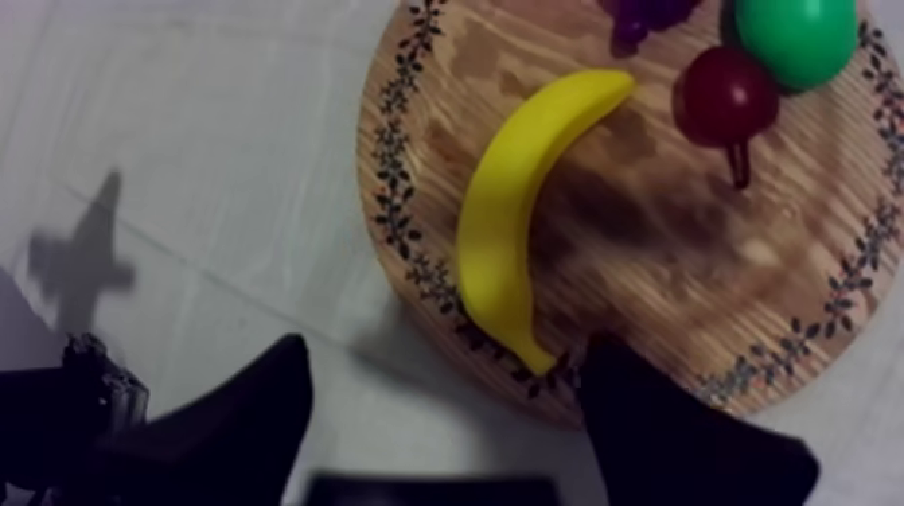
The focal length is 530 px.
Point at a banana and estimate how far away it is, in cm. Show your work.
Location: (518, 202)
Opposite edges: (492, 338), (568, 75)
Apparent size = sqrt((568 - 492)**2 + (338 - 75)**2) = 274 px
Real size ~ 12.5 cm
Depth = focal length * real size / apparent size = 530 * 12.5 / 274 = 24.2 cm
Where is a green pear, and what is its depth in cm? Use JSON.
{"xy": [797, 35], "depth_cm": 18.2}
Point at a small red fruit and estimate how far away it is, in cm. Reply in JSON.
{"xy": [727, 96], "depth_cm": 19.8}
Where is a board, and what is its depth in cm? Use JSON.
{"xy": [807, 310], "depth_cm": 21.2}
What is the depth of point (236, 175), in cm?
30.8
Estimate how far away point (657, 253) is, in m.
0.239
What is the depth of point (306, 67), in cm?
30.1
